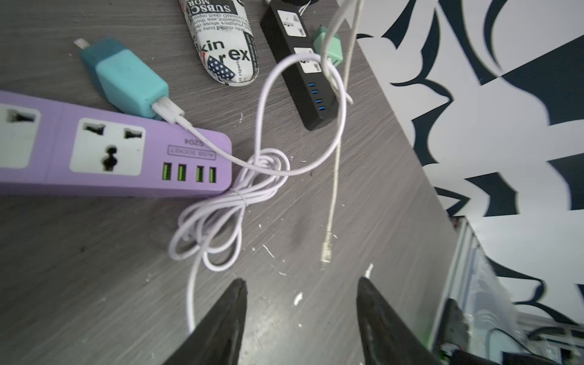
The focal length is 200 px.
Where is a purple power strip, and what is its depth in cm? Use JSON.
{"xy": [74, 150], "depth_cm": 12.0}
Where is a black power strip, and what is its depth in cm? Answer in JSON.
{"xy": [289, 38], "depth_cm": 26.3}
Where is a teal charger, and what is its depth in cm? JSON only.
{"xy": [126, 81], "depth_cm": 13.6}
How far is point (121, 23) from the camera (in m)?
0.180
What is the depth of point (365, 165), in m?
0.339
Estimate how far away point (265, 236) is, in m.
0.208
